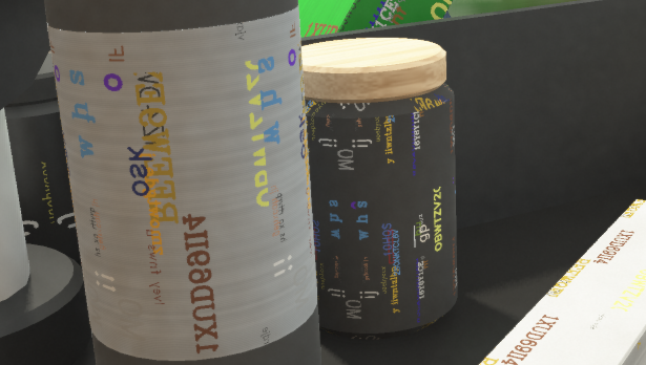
distant one of point (163, 2), the jar at pixel (381, 185): The jar at pixel (381, 185).
point (326, 26) or point (505, 340) nearer camera: Point (505, 340).
point (171, 340) depth from viewpoint: 13.0 inches.
point (118, 314) z-depth: 13.2 inches.
point (163, 2) distance from the jar at pixel (381, 185): 5.4 inches.
distance camera to point (392, 215): 15.7 inches.
